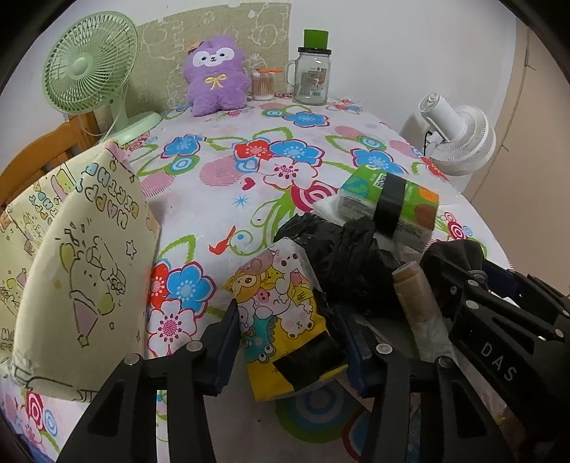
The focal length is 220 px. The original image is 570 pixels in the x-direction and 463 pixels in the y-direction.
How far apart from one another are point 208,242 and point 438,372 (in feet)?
0.571

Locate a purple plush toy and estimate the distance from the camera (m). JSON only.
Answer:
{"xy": [215, 74], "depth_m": 0.321}

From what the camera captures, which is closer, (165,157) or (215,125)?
(165,157)

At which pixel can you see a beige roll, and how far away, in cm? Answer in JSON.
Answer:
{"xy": [416, 295], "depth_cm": 10.6}

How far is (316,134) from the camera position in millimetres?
301

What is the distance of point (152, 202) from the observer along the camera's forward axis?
0.203 meters

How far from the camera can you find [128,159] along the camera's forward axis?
27.4 centimetres

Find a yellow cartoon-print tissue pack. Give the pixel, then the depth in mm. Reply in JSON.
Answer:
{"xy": [281, 313], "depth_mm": 100}

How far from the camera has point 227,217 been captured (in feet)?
0.621

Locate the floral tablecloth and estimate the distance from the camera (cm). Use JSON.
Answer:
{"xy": [221, 171], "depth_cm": 23.4}

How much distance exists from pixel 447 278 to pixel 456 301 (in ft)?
0.049

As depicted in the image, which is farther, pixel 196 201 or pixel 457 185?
pixel 457 185

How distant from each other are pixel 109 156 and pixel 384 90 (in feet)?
2.438

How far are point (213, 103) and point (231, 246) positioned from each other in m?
0.366

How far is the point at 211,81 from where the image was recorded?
327 millimetres

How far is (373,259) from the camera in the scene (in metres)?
0.122

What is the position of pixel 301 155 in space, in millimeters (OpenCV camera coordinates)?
(18, -117, 257)

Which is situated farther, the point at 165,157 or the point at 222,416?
the point at 165,157

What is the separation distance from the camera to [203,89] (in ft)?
1.091

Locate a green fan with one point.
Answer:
[89, 64]

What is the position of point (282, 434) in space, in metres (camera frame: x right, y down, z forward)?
(-0.003, 0.105, 0.092)

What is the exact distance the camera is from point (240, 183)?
0.219 m

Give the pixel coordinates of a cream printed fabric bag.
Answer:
(78, 267)
